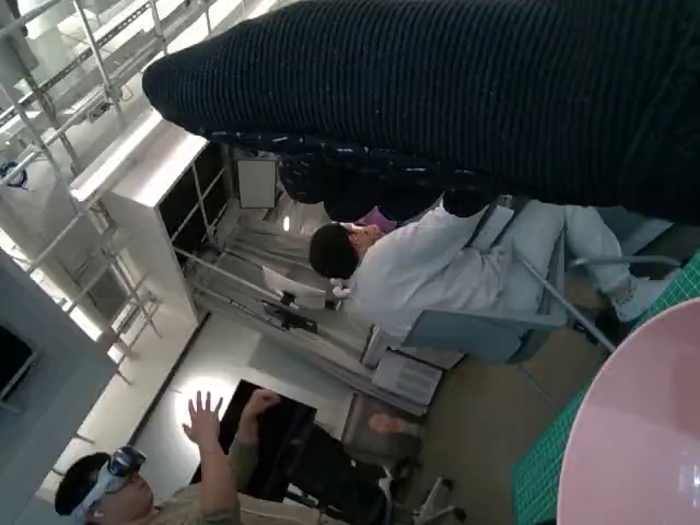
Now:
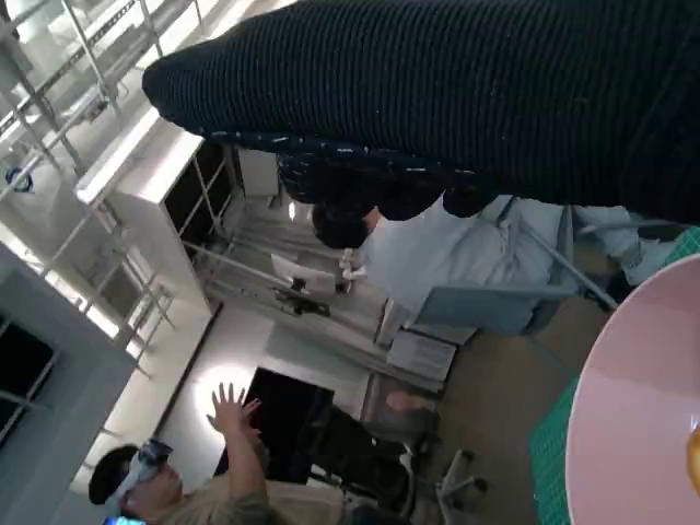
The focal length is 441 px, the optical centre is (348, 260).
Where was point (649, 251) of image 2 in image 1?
[639, 287]
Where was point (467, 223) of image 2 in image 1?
[461, 248]
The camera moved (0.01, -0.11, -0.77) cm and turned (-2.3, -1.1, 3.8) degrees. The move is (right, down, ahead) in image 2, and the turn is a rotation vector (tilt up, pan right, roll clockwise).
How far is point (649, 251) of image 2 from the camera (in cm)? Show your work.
Same point in image 1: (639, 287)
Lens distortion: small
Without the rotation = (639, 287) rotated by (2.3, 1.1, -3.8) degrees = (652, 250)
Disparity in x = 652 - 649 = 3 px, too small to triangulate
Depth by eye ≈ 138.9 cm
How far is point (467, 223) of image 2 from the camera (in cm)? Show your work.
Same point in image 1: (461, 248)
Lens distortion: small
Without the rotation = (461, 248) rotated by (2.3, 1.1, -3.8) degrees = (469, 222)
Disparity in x = 469 - 467 = 2 px, too small to triangulate
Depth by eye ≈ 134.5 cm
